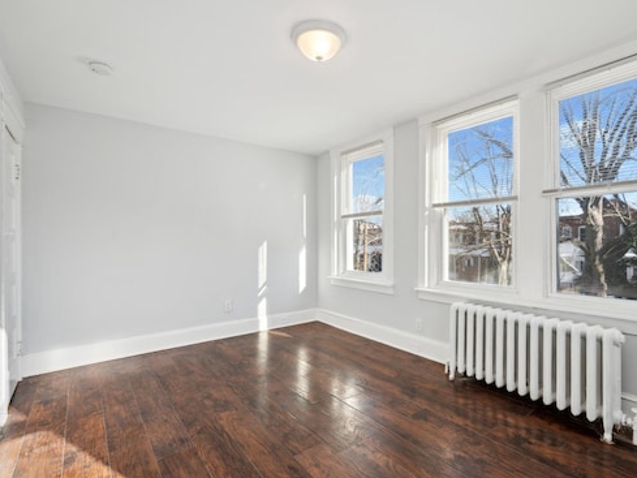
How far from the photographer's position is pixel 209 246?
424cm

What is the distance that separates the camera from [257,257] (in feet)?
15.0

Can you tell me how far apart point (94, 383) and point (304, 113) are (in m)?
3.05

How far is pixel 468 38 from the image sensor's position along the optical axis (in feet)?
6.95

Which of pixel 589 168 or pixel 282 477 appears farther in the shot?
pixel 589 168

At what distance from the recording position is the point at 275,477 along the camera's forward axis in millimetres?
1760

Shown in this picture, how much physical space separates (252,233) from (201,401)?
2.30 m

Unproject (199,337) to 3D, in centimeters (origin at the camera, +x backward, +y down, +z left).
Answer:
(-411, 115, 135)

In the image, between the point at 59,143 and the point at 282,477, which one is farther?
the point at 59,143

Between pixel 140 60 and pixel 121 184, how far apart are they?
5.14 feet

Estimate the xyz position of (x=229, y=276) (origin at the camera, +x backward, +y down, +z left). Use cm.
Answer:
(-436, 47, 107)

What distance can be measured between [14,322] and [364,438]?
3.01 metres

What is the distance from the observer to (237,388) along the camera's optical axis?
9.28 ft

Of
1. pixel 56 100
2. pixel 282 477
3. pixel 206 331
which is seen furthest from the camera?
pixel 206 331

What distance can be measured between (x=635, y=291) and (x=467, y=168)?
64.5 inches

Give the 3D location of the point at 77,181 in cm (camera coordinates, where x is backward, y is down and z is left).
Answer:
(-356, -55, 230)

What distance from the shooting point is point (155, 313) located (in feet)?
12.8

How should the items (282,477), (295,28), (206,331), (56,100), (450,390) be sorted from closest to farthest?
(282,477) < (295,28) < (450,390) < (56,100) < (206,331)

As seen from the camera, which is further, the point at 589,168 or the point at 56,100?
the point at 56,100

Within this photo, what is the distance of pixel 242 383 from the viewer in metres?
2.92

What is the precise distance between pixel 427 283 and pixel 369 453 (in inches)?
74.6

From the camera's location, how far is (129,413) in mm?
2512

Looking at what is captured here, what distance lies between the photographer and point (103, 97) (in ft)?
10.6
